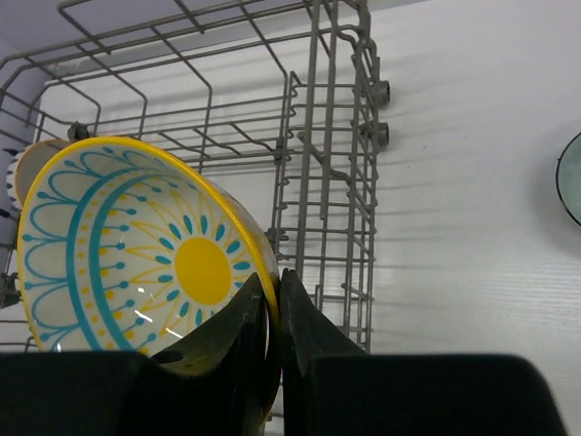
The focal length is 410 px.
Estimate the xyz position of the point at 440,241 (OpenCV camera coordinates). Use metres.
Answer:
(0.155, 0.024, 0.416)

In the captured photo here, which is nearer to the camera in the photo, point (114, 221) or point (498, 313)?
point (114, 221)

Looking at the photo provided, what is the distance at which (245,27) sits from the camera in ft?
1.87

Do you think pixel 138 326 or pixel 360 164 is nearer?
pixel 138 326

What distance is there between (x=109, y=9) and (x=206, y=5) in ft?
0.49

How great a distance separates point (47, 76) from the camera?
0.76 metres

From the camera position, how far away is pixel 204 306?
184 millimetres

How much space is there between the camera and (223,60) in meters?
0.57

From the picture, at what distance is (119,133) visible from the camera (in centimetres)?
61.3

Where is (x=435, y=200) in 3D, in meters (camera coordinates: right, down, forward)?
(0.153, -0.018, 0.428)

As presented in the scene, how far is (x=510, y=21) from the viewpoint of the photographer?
17.54 inches

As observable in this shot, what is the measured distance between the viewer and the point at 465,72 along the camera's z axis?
1.476 feet

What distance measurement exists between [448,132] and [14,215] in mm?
558

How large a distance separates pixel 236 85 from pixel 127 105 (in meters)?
0.19

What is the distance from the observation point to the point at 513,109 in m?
0.42

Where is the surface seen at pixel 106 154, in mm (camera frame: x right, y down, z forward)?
(-66, -23, 146)

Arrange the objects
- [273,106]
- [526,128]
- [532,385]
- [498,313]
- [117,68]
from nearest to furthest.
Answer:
[532,385] < [498,313] < [526,128] < [273,106] < [117,68]

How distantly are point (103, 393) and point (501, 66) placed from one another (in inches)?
19.87

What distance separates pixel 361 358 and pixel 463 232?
1.357ft

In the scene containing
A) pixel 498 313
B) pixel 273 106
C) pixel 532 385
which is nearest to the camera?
pixel 532 385

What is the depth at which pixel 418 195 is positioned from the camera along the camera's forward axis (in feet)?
1.43

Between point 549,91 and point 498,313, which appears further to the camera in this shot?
point 549,91

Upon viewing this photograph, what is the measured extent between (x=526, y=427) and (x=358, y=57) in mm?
332
